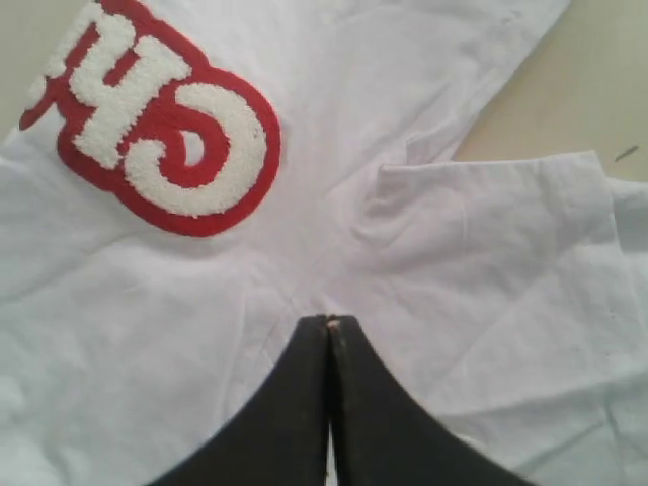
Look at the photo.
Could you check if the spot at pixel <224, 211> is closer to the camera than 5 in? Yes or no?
No
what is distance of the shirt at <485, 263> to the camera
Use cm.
25.4 cm
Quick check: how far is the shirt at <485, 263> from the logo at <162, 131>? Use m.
0.190 m
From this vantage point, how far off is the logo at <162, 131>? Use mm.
284 mm
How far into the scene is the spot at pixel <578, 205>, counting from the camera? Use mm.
252 mm
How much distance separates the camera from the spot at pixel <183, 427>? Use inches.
10.1 in
